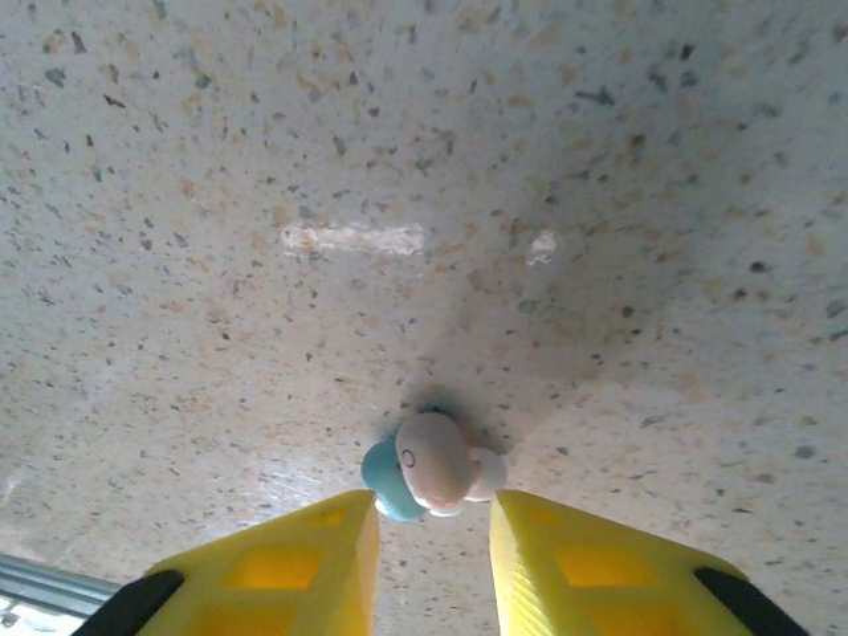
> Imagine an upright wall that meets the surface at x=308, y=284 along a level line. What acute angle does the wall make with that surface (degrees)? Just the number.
90
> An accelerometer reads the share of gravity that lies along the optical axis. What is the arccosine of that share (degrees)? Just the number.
39
